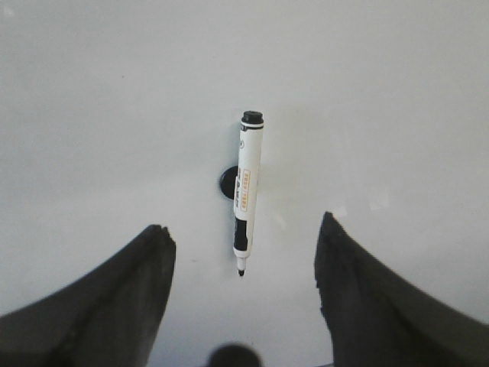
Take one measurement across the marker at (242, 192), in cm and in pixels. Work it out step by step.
Actual size ≈ 1.6 cm
Opposite edges: (235, 192), (256, 194)
Size in pixels = √((256 - 235)² + (194 - 192)²) = 21 px
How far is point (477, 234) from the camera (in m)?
0.346
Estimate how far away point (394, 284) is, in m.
0.083
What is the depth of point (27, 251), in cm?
29.3
